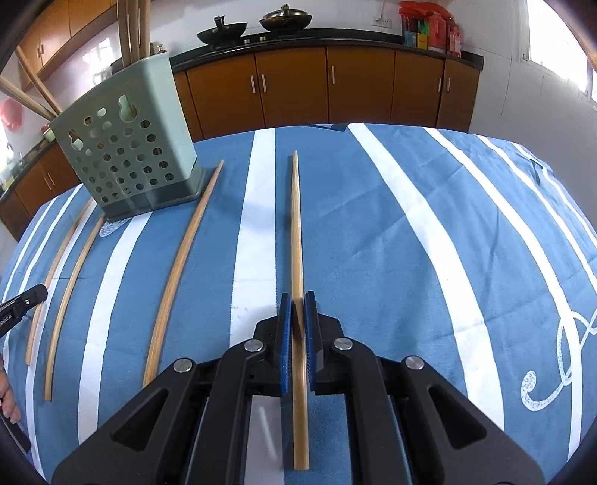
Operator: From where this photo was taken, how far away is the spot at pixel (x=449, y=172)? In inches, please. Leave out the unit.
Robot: 8.4
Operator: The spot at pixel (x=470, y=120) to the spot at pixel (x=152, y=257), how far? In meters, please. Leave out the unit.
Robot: 2.039
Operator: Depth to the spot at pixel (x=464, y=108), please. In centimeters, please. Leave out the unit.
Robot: 114.8
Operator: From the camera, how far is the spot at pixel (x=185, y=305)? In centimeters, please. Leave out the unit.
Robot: 13.5
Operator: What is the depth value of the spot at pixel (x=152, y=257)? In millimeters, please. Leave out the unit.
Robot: 163
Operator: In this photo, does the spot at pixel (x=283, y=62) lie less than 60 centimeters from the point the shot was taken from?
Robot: no
